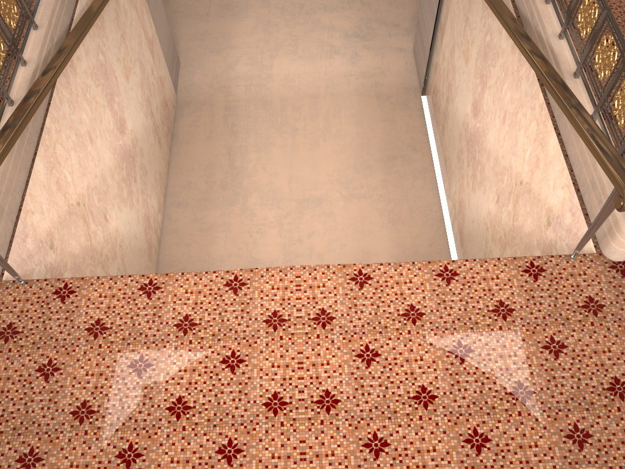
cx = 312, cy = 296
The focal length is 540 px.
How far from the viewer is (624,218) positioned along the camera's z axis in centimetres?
339

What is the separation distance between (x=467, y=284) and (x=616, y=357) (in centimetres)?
96

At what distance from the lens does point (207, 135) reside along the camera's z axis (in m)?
8.24

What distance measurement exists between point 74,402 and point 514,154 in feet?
13.7

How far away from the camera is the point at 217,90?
28.6 feet

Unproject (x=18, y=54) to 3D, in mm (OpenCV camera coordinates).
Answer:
(-2271, -1866, 4155)

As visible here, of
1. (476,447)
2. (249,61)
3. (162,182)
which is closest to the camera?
(476,447)

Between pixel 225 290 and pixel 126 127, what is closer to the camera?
pixel 225 290

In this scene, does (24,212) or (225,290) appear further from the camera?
(24,212)

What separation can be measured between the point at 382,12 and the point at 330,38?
1147 mm

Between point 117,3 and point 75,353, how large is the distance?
464 centimetres

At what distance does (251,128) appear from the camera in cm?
829

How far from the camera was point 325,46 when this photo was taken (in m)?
9.13

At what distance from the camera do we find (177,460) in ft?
9.91

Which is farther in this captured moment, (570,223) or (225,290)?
(570,223)

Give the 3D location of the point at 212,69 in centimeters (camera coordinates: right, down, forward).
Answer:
(-167, -376, 894)

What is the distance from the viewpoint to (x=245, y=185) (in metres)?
7.76

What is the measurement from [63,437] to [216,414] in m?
0.88

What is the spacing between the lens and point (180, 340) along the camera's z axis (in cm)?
337

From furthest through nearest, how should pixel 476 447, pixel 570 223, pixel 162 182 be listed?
1. pixel 162 182
2. pixel 570 223
3. pixel 476 447

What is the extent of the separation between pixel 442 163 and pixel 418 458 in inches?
219

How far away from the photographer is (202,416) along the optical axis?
3.13 m

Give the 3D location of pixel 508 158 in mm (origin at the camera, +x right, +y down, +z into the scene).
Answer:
(1854, -1305, 5096)
